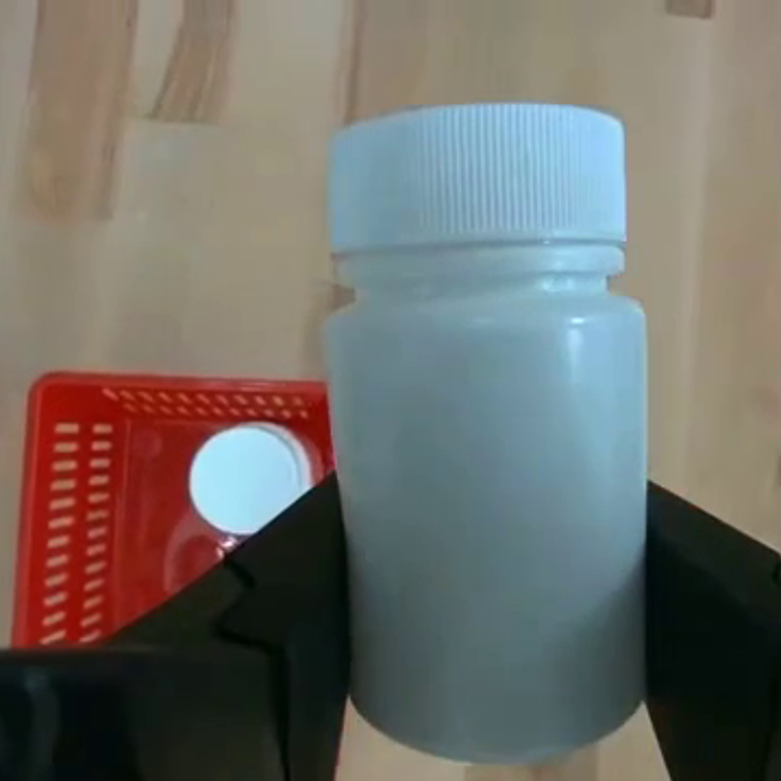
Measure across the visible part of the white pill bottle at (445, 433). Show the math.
Real span ≈ 3.8 cm
Edges: (333, 435), (644, 430)
Span in the image = √((644 - 333)² + (435 - 430)²) = 311 px
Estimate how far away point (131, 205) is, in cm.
31.1
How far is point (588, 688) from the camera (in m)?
0.082
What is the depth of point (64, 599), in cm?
26.5
